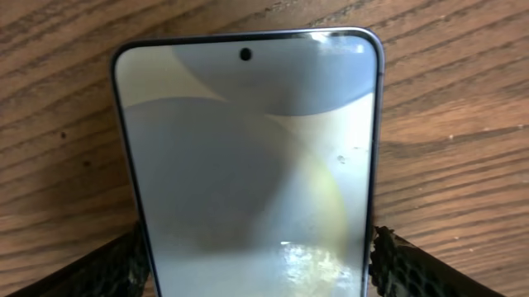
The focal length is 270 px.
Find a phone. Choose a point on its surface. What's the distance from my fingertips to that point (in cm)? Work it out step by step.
Where the fingertips would meet: at (262, 243), depth ≈ 9.5 cm
Phone: at (249, 106), depth ≈ 7.8 cm
Ahead = object depth − fingertip depth = 7.8 − 9.5 = -1.7 cm
Right of the fingertips ≈ -0.4 cm
Down from the fingertips ≈ -4.6 cm
Total distance = √(ahead² + right² + down²) = √((-1.7)² + (-0.4)² + (-4.6)²) = 4.9 cm
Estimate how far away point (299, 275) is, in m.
0.098
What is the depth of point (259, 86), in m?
0.076
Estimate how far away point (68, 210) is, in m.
0.092
